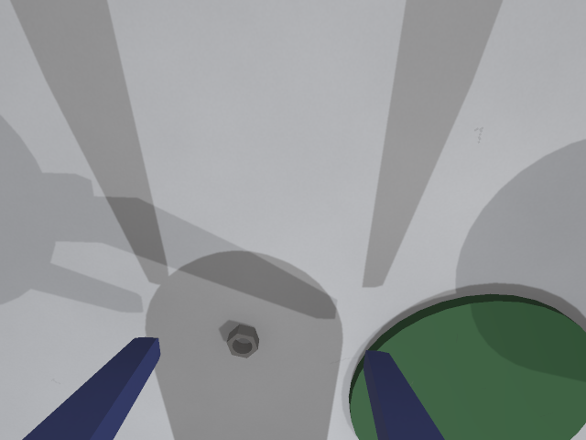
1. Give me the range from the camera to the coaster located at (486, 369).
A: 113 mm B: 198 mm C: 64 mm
A
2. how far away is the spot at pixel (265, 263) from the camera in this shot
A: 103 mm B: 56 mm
A
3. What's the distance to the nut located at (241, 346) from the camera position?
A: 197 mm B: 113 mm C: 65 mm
B
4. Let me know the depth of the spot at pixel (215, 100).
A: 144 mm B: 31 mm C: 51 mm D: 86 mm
D
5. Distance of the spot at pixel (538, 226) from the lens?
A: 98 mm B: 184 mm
A
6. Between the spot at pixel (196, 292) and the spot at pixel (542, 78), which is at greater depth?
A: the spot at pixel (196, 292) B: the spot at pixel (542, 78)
A
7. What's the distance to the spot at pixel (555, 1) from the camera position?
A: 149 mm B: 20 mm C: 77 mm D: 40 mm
C
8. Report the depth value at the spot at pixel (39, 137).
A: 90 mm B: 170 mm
A
